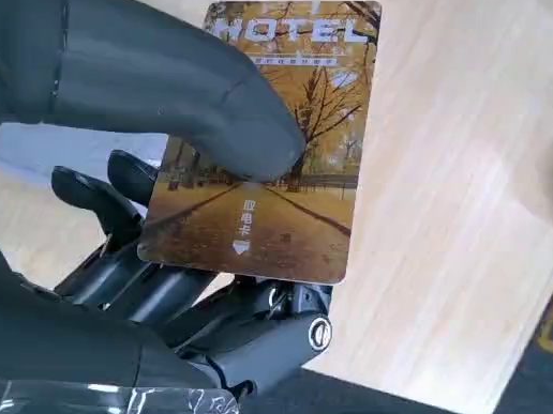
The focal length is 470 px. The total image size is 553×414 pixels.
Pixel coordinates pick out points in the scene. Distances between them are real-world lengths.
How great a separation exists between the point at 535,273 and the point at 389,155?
0.223 m

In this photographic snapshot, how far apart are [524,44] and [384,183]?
169 mm

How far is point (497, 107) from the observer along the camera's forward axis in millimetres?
369

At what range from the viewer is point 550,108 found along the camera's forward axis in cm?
39.8

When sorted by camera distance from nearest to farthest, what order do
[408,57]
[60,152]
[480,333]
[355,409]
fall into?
[60,152], [408,57], [480,333], [355,409]

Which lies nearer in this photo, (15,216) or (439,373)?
(15,216)

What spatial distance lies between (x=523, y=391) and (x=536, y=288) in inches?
67.64

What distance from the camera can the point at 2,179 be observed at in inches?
9.01

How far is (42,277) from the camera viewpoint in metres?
0.249

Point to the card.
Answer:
(296, 217)

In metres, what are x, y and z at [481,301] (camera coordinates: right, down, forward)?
(0.185, 0.085, 0.409)

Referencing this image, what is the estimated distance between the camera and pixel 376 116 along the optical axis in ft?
1.047

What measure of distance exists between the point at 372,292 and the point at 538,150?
0.202 metres

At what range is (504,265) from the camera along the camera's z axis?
41.4cm

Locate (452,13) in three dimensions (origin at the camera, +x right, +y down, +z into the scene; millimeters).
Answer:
(126, -138, 330)

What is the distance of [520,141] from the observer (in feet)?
1.278

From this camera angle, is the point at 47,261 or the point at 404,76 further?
the point at 404,76

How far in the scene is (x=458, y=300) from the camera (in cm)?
39.4
